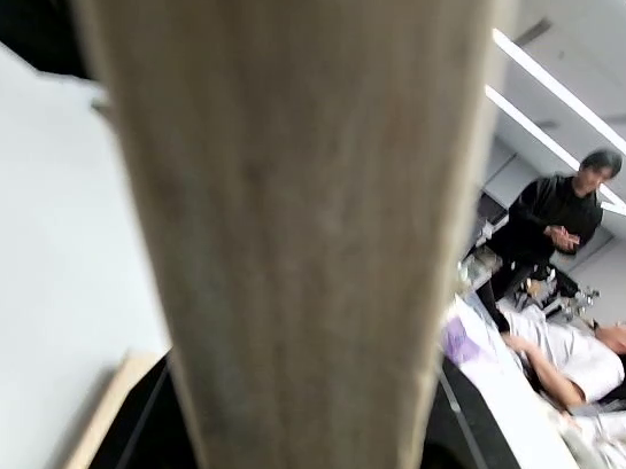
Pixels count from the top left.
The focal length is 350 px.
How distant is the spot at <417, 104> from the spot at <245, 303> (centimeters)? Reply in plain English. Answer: Around 3.1 cm.
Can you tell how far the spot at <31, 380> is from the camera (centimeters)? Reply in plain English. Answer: It's 19.3 cm away.
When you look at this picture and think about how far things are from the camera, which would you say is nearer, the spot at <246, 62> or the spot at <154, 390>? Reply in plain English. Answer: The spot at <246, 62> sits closer.
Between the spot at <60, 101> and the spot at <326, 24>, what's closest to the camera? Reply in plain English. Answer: The spot at <326, 24> is closer.
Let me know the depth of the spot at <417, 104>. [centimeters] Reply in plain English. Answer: About 4.0 cm.
